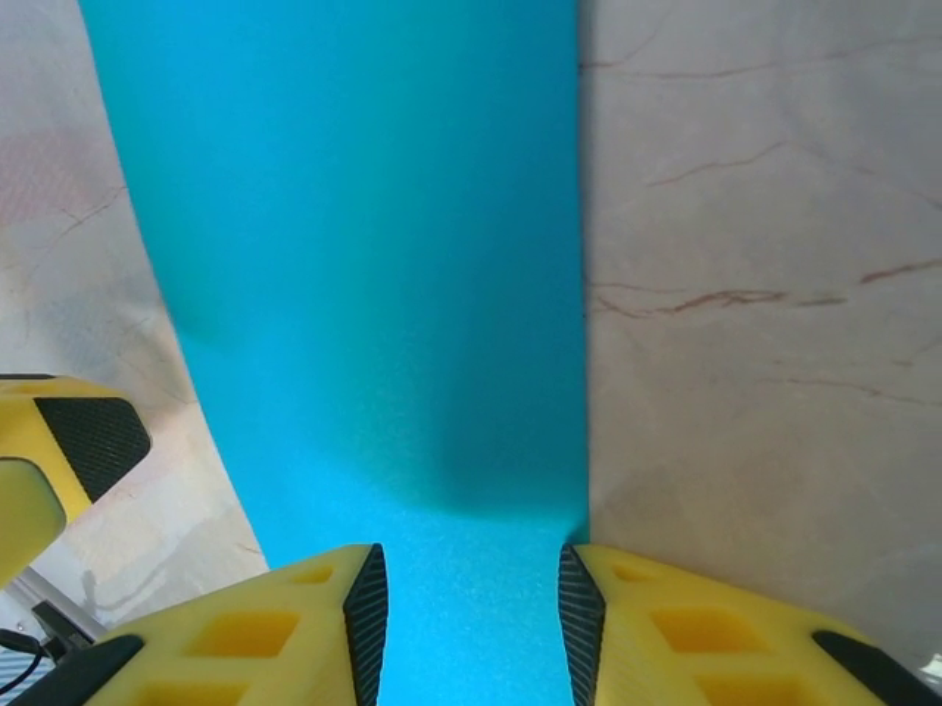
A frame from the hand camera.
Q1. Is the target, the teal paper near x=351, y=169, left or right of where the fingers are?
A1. left

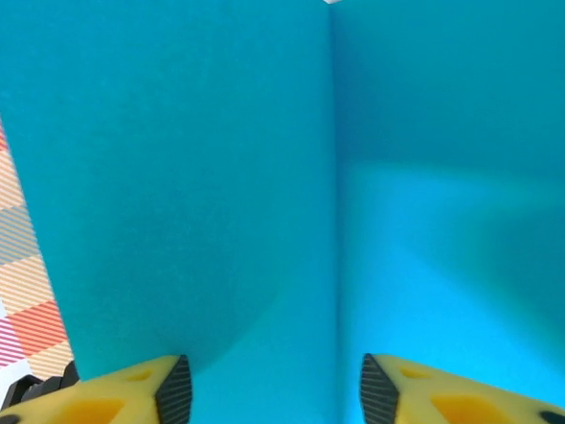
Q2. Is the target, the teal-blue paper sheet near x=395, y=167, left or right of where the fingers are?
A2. right

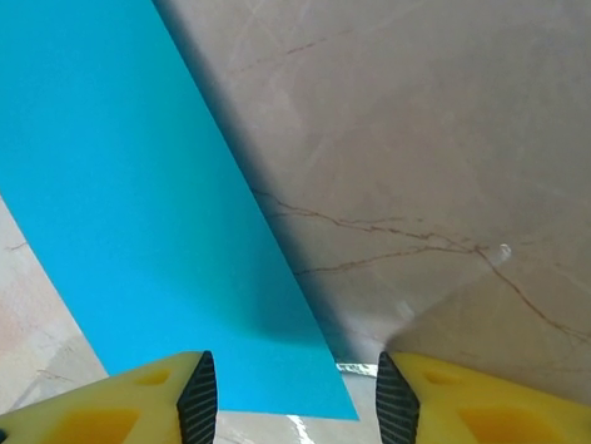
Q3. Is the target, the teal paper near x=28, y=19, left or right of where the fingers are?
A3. left

